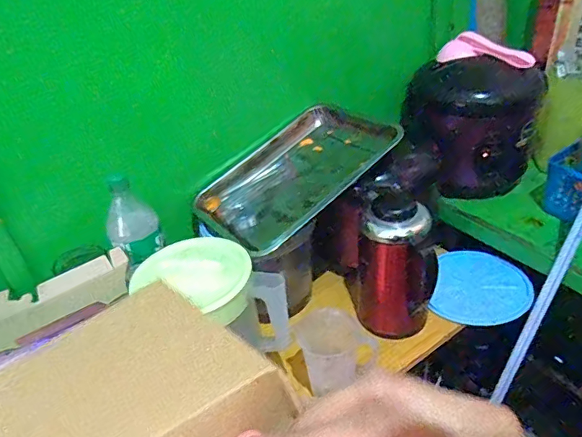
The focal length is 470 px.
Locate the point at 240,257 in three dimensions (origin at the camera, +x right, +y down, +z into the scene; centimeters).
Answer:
(-7.2, 5.5, 66.6)

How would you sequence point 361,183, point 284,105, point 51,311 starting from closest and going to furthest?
point 51,311 < point 361,183 < point 284,105

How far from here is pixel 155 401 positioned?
7.33 inches

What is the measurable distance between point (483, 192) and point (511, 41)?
608 mm

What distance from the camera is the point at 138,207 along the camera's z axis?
76.6cm

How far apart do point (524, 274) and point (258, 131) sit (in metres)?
0.588

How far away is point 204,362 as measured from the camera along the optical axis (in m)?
0.202

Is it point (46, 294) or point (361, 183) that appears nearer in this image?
point (46, 294)

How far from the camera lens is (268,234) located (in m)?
0.795

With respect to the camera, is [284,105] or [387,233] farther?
[284,105]

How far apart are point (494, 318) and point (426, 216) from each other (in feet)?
0.829

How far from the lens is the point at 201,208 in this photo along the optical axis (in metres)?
0.867

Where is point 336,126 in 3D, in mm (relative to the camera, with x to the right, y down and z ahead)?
(92, -184, 944)

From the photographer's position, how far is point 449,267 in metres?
0.934

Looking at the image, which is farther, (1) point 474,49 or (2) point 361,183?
(1) point 474,49

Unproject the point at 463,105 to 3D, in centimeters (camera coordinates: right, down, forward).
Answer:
(34.4, -22.3, 93.9)

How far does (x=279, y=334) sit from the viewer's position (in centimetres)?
66.6

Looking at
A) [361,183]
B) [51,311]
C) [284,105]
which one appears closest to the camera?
[51,311]

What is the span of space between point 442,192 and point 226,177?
1.500ft

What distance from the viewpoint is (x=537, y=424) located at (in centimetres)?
139.3

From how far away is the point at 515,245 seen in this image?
934 millimetres

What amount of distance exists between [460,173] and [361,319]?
1.232 feet

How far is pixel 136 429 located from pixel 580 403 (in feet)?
4.923
